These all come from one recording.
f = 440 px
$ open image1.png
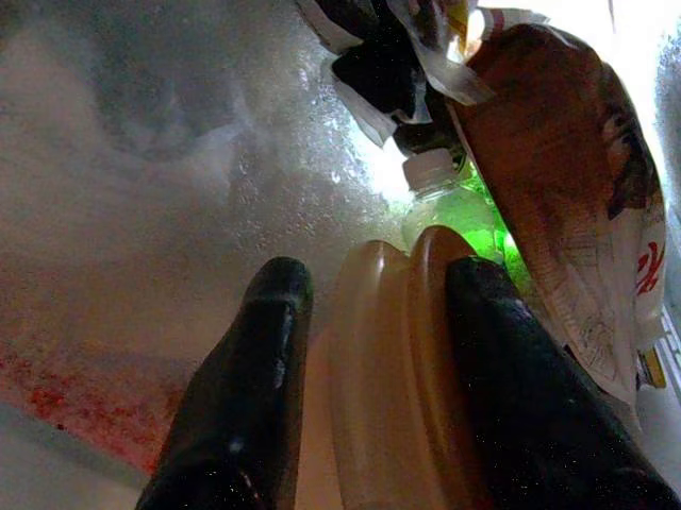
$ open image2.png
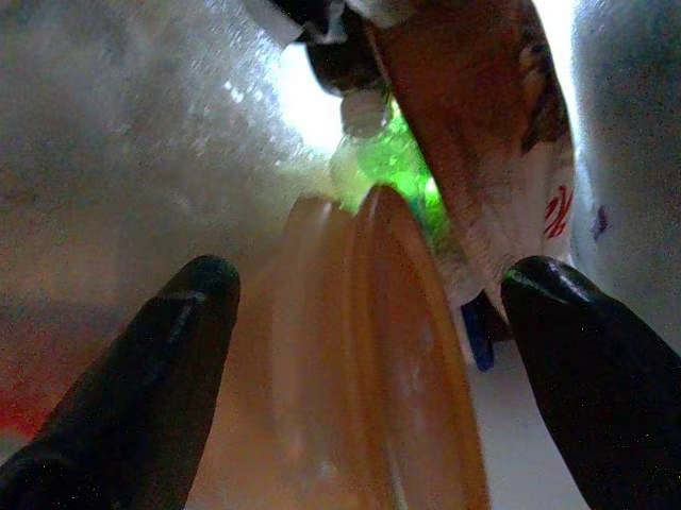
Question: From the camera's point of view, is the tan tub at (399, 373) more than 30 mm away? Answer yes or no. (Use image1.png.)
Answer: yes

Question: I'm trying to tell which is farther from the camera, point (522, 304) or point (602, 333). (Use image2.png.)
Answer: point (522, 304)

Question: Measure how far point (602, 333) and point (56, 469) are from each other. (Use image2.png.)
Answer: 78 mm

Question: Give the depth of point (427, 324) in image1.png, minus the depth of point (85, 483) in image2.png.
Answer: 29 mm

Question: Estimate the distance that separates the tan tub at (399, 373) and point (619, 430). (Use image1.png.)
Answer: 33 mm

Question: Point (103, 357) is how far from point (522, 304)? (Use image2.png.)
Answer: 78 mm

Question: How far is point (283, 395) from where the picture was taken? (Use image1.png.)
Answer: 65 mm

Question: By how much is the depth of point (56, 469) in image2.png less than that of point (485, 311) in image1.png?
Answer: 24 mm

